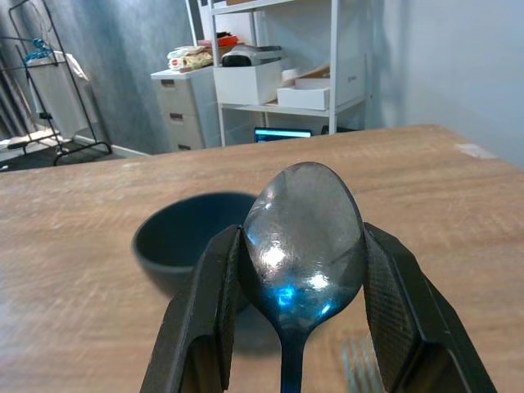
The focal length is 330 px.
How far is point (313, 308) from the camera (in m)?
0.087
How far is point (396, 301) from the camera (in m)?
0.074
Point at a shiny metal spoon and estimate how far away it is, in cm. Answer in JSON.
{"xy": [303, 241], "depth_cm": 9.7}
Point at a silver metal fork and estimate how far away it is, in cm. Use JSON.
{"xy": [359, 358], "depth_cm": 18.5}
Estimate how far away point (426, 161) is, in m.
0.417
